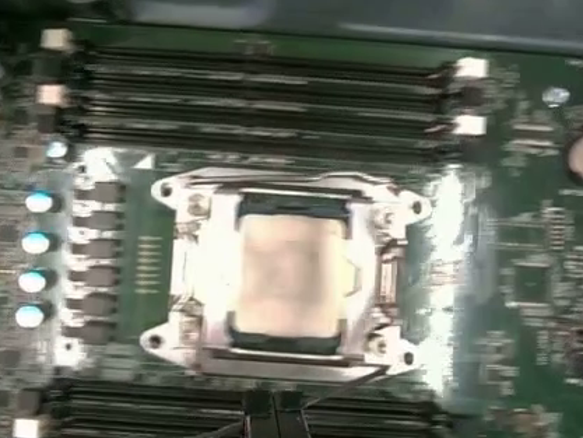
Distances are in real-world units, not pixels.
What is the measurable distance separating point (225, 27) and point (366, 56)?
2.16 inches

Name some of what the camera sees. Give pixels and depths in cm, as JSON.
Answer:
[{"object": "cpu cover", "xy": [199, 279], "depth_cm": 20.0}]

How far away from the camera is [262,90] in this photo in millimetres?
207

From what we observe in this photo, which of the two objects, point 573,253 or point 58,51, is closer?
point 58,51

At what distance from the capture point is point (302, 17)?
0.655 feet

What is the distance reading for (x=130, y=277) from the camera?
20.1 cm

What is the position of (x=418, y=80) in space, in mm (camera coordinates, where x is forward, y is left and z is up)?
(212, -47, 52)

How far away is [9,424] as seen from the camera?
0.195 metres

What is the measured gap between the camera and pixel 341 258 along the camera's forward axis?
0.203 meters

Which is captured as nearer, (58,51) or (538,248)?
(58,51)

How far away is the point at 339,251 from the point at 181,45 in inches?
3.81

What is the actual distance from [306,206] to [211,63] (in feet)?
0.209

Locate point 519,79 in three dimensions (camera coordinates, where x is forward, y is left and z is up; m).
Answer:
(0.220, -0.087, 0.054)

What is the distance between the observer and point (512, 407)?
217mm

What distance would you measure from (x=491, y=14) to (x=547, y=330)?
11.8cm

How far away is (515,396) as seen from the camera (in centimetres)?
21.7

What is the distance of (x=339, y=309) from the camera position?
0.665 feet

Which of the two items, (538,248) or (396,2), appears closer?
(396,2)
